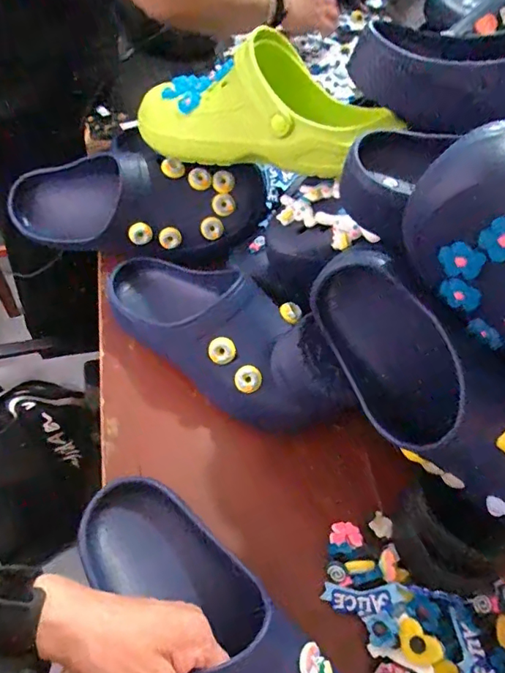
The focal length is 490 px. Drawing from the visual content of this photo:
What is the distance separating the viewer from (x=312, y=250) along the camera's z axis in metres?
0.47

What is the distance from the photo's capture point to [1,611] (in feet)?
0.93

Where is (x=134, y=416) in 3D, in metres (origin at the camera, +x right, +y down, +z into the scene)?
(-0.117, 0.079, 0.487)

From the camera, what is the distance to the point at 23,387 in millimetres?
807

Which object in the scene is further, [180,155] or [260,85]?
[180,155]

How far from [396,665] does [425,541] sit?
0.10 m

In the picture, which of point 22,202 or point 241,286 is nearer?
point 241,286

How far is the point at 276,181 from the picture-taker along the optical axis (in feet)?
1.96

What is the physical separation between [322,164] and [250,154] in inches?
2.70

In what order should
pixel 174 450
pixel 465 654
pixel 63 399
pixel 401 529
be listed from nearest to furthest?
pixel 465 654 → pixel 401 529 → pixel 174 450 → pixel 63 399

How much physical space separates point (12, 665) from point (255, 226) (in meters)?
0.43

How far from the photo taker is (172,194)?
54.3cm

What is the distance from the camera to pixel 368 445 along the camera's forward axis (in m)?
0.45

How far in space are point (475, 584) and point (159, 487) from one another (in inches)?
10.58

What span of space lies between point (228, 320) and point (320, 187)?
157mm

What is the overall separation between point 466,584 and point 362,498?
102mm

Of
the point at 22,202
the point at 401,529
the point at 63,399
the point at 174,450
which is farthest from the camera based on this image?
the point at 63,399

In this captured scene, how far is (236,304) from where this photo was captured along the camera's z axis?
1.495 ft

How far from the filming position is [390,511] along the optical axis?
43.4cm

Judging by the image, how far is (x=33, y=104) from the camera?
0.83 m

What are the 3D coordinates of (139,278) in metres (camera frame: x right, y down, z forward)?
(-0.125, -0.064, 0.545)

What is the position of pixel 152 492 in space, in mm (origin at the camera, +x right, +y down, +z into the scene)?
(-83, 131, 411)

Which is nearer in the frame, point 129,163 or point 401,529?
point 401,529
